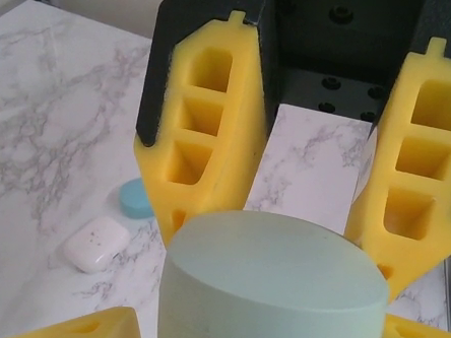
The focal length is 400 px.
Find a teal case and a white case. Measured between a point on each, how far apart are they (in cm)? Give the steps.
Teal case: pixel (136, 199), depth ≈ 41.5 cm
White case: pixel (95, 245), depth ≈ 37.8 cm
Offset in the image plane ≈ 5.3 cm
Depth offset = 41.5 - 37.8 = 3.7 cm
Distance = √(offset in the image plane² + depth offset²) = √(5.3² + 3.7²) = 6.5 cm
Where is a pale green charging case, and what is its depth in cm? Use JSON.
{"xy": [271, 332], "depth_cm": 6.2}
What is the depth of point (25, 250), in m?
0.382
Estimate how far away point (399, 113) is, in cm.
8.6
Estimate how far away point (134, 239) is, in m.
0.413
